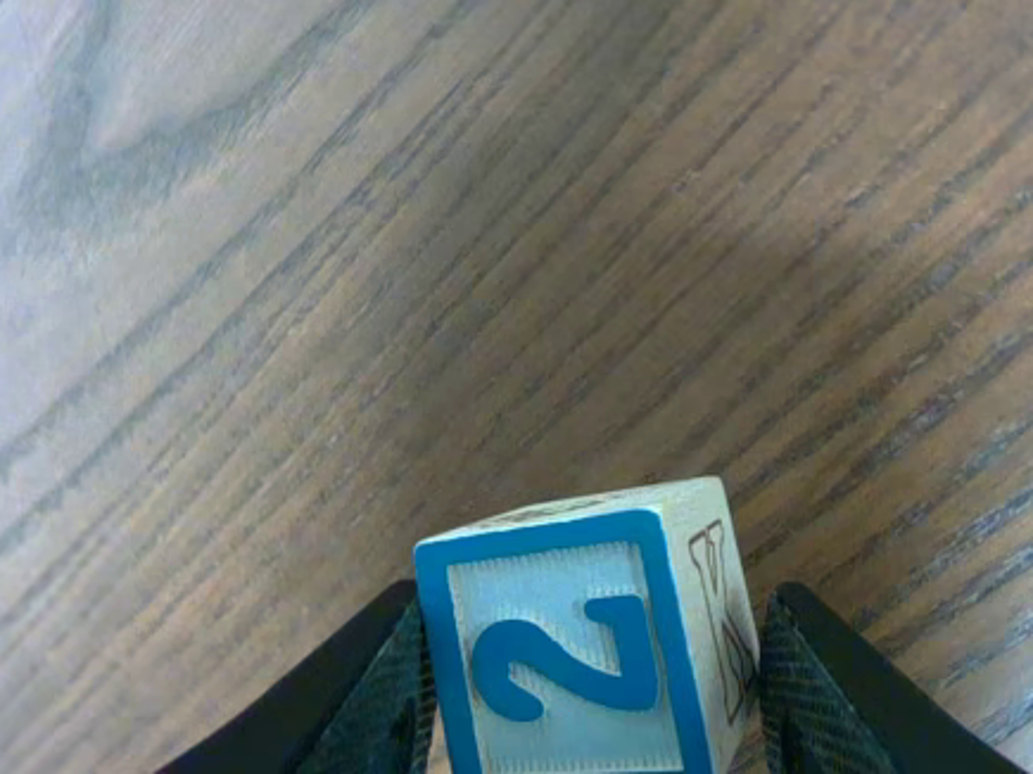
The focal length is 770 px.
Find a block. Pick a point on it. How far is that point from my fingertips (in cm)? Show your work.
Where the fingertips would meet: pixel (583, 620), depth ≈ 9.5 cm
Block: pixel (582, 599), depth ≈ 7.9 cm
Ahead = object depth − fingertip depth = 7.9 − 9.5 = -1.6 cm
Right of the fingertips ≈ 0.0 cm
Down from the fingertips ≈ -0.8 cm
Distance = √(ahead² + right² + down²) = √((-1.6)² + 0.0² + (-0.8)²) = 1.8 cm
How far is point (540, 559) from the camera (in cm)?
8.1
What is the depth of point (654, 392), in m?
0.108
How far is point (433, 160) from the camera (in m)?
0.123
